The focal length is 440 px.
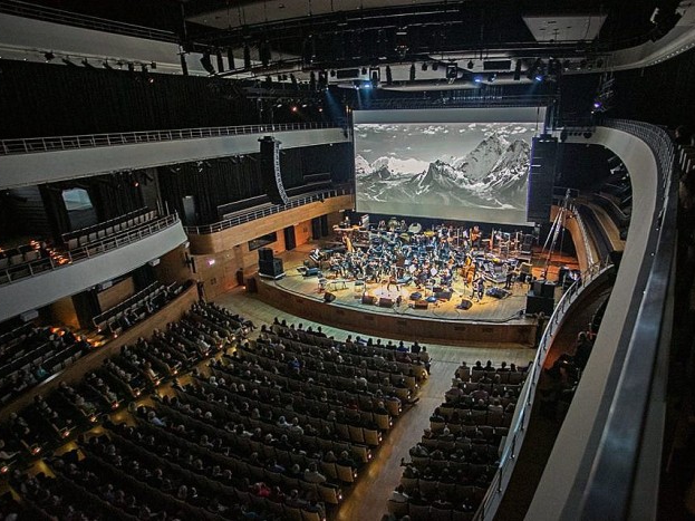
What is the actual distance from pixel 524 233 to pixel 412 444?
1569cm

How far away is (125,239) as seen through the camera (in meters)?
15.0

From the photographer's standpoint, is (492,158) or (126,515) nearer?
(126,515)

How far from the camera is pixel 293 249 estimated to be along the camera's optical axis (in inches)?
1066

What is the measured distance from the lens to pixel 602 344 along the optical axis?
10.9ft

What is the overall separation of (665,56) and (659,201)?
11627 millimetres

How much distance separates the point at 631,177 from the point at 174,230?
15.1 m

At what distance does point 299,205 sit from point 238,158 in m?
4.14

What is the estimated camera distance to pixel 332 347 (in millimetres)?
14770

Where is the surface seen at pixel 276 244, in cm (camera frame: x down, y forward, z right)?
(-94, 2646, -427)

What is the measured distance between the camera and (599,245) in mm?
14553

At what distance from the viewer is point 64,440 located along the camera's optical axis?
11.6 m

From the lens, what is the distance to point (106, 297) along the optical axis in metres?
17.7

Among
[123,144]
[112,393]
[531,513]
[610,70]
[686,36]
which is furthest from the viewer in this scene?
[610,70]

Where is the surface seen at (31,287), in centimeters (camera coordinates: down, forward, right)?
(70, 1167, -824)

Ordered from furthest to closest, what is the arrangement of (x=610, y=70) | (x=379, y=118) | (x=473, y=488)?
(x=379, y=118)
(x=610, y=70)
(x=473, y=488)

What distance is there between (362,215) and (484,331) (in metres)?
14.2

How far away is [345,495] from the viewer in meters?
9.43

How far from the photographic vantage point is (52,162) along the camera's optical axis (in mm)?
13026

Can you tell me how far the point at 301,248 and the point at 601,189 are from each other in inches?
656

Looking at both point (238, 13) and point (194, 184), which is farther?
point (194, 184)

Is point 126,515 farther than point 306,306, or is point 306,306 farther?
point 306,306

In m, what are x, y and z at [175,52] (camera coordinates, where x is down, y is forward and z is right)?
(-8.08, 17.29, -6.68)
